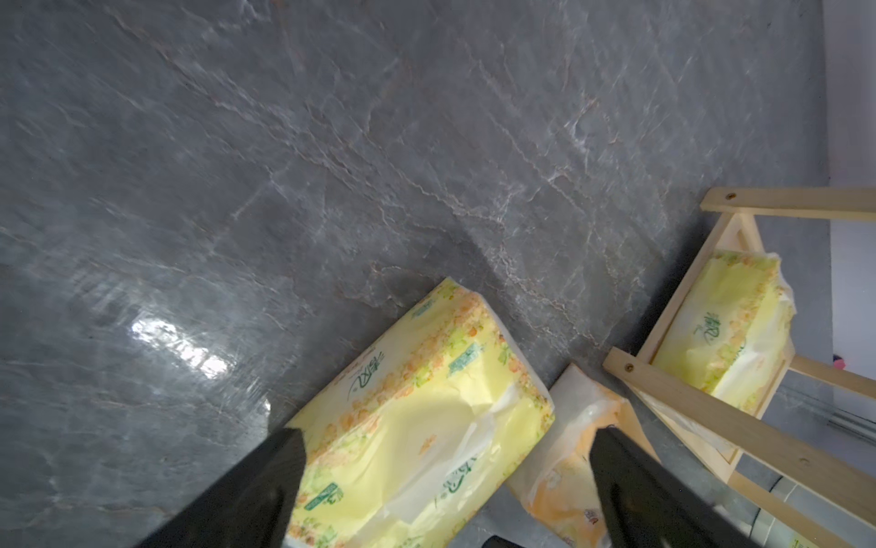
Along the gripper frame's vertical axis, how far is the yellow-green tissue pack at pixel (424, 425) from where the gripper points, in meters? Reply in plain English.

The up/down move of the end effector in its own frame that lines it up with the yellow-green tissue pack at pixel (424, 425) is 0.034 meters down.

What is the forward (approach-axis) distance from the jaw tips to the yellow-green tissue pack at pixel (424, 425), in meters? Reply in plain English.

The fingertips would come level with the yellow-green tissue pack at pixel (424, 425) after a forward move of 0.033 meters.

